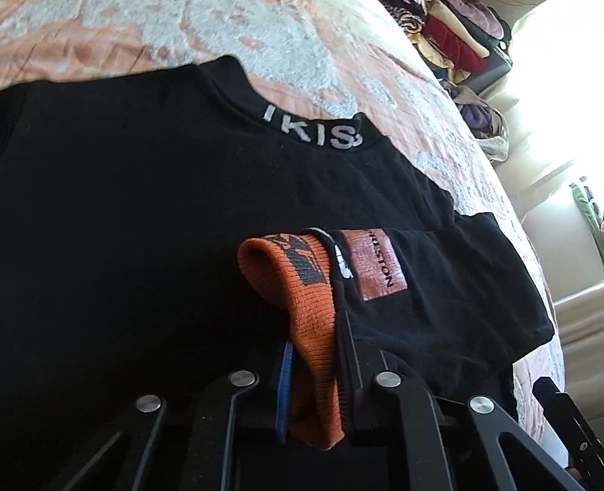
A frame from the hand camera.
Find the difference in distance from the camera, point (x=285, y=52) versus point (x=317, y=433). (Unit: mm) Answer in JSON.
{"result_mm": 181}
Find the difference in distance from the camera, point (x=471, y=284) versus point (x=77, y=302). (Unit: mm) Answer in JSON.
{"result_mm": 134}
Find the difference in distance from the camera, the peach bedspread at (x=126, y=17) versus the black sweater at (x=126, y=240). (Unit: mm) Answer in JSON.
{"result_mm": 67}
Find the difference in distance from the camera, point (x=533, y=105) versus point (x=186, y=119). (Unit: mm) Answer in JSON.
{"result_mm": 1097}
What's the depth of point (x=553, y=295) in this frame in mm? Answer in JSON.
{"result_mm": 1217}
